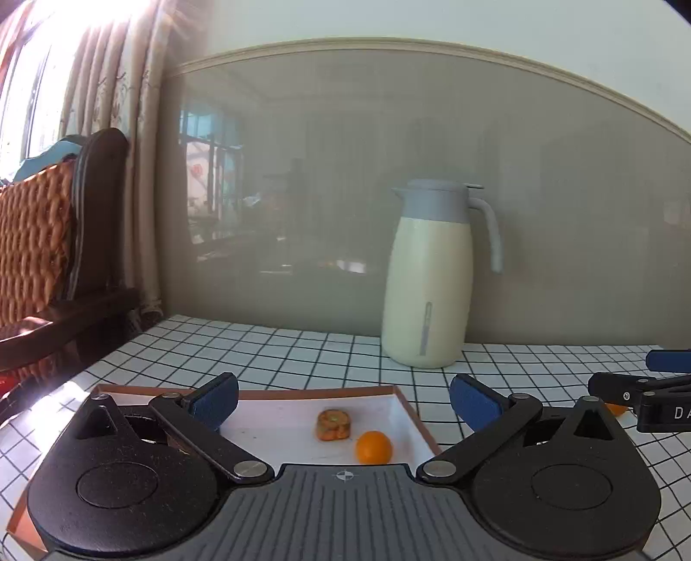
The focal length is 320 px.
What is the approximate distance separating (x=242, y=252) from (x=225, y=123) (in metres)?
0.265

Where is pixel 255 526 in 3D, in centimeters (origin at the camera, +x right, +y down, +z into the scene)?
(-1.6, 3.9, 4.4)

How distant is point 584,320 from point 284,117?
28.57 inches

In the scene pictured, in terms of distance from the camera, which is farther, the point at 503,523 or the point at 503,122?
the point at 503,122

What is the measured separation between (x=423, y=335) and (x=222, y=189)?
456 mm

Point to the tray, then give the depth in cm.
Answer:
(406, 404), 30.6 cm

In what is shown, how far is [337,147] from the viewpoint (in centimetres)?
53.1

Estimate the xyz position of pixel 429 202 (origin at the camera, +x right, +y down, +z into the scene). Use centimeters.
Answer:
(11.3, -13.0, 41.5)

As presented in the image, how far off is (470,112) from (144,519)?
636 mm

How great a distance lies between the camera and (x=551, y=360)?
482 millimetres

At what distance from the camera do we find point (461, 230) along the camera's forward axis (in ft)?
1.393

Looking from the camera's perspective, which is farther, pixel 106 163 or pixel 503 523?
pixel 106 163

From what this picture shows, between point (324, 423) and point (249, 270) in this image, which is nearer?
point (324, 423)

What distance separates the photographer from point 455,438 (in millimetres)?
311

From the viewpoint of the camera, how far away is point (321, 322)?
2.010 ft

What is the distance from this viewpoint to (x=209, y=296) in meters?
0.631

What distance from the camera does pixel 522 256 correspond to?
53.5cm

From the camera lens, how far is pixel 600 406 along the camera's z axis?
0.240ft
